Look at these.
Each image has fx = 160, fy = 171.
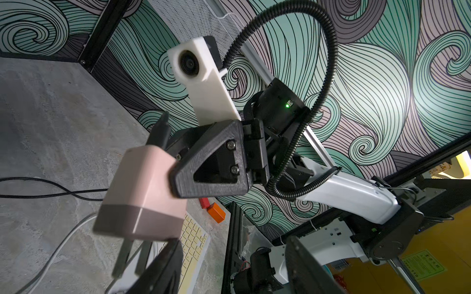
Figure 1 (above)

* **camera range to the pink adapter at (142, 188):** 8 centimeters
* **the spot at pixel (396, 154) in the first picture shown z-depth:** 59 centimeters
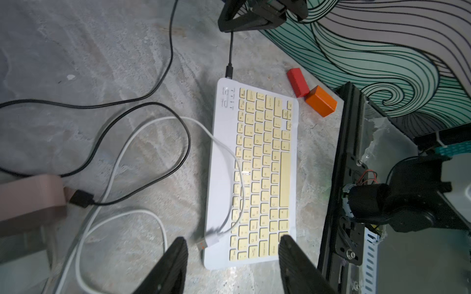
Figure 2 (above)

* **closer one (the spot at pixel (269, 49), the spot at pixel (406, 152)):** the spot at pixel (269, 49)
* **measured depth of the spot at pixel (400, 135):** 47 centimeters
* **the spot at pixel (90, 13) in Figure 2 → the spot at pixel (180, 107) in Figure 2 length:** 19 centimeters
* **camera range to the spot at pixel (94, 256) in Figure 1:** 28 centimeters
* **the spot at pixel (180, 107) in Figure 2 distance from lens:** 26 centimeters
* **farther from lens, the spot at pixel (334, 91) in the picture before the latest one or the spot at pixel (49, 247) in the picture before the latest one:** the spot at pixel (334, 91) in the picture before the latest one
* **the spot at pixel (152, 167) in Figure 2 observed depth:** 23 centimeters
